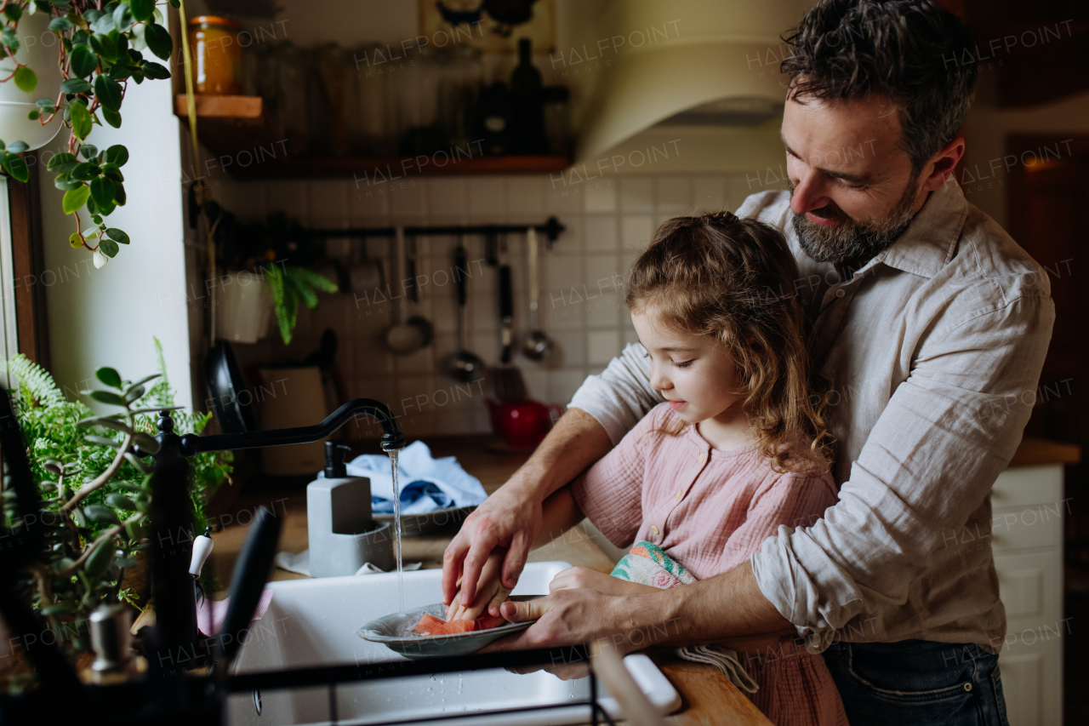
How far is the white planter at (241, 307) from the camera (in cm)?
164.2
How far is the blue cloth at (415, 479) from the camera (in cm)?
153.4
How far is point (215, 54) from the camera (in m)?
1.504
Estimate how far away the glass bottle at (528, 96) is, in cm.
230.7
